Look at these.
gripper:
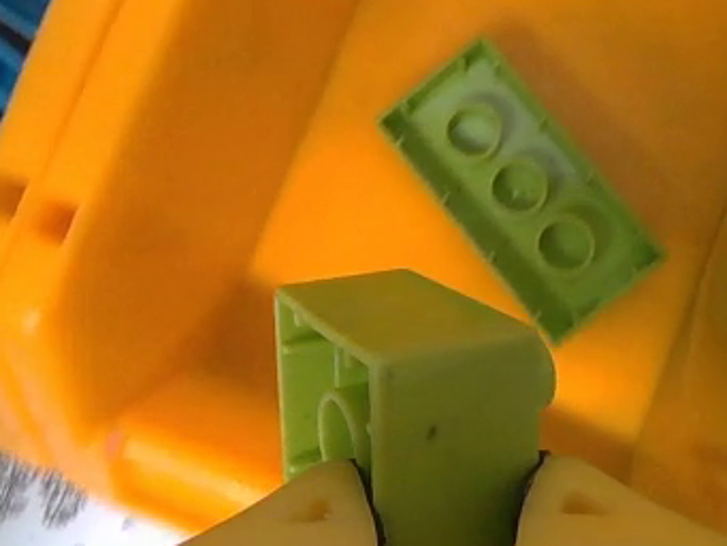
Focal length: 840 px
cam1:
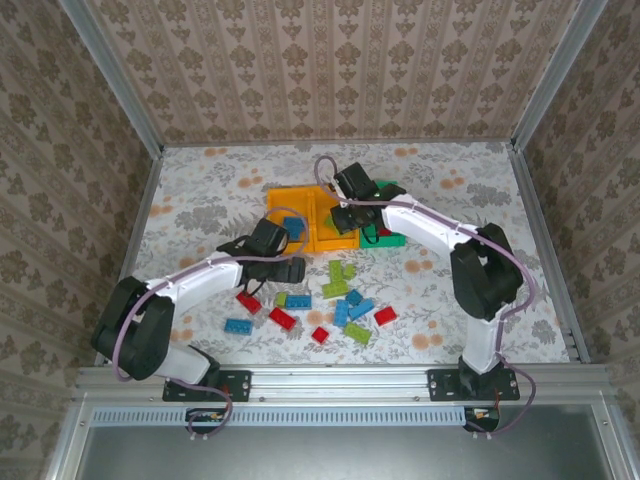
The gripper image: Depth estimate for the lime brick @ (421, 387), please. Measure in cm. about 7.8 cm
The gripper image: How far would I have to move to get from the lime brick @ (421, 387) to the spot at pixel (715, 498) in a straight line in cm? about 6.3 cm
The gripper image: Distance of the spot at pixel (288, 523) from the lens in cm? about 8.0 cm
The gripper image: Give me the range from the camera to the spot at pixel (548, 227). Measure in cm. about 17.8 cm
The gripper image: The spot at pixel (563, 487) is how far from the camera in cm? about 8.4 cm
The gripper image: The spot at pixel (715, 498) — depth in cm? about 11.8 cm
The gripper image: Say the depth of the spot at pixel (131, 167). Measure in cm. about 13.5 cm
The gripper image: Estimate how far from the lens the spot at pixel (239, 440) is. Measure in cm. about 16.9 cm
